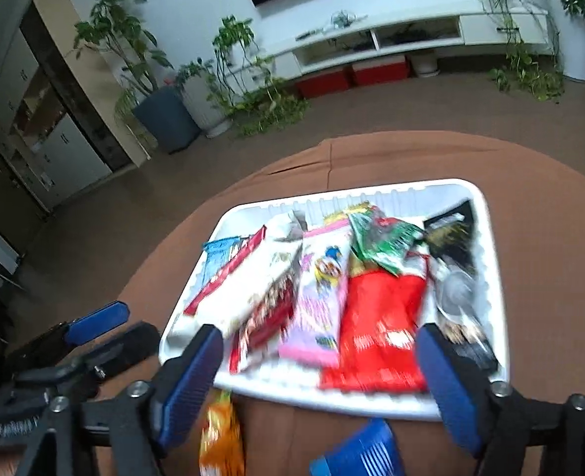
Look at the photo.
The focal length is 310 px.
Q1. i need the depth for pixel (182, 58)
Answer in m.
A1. 2.008 metres

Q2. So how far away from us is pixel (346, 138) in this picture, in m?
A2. 0.421 metres

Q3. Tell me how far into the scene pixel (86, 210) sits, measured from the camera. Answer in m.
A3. 2.856 metres

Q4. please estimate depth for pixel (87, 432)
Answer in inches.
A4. 2.3 inches

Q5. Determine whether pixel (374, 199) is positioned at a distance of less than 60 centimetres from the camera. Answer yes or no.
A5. yes

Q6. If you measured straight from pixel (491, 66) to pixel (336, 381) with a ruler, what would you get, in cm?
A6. 206.2 centimetres

